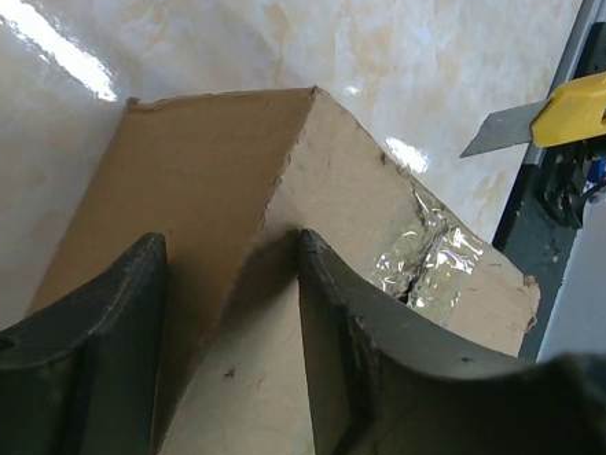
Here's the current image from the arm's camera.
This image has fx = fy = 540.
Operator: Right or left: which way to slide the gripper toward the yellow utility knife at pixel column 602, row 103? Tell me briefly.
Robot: Easy: right.
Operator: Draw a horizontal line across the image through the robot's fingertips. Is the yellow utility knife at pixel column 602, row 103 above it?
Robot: Yes.
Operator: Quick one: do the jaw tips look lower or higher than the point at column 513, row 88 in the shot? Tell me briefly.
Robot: The jaw tips are lower in the shot.
